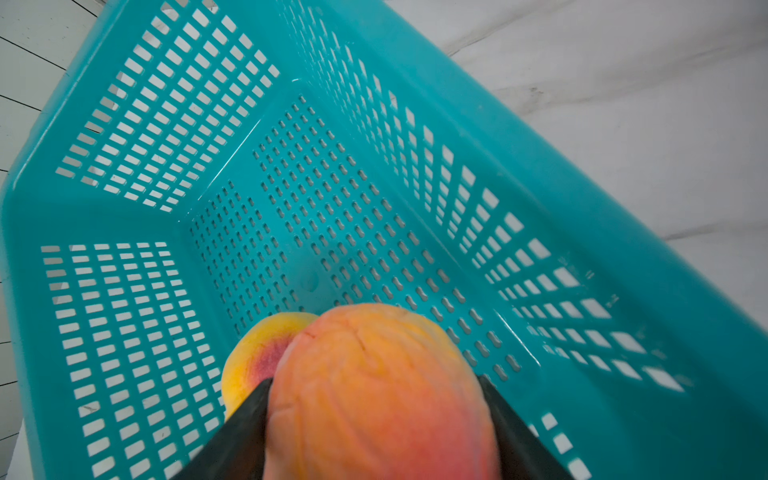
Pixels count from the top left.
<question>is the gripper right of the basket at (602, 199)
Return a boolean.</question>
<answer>false</answer>
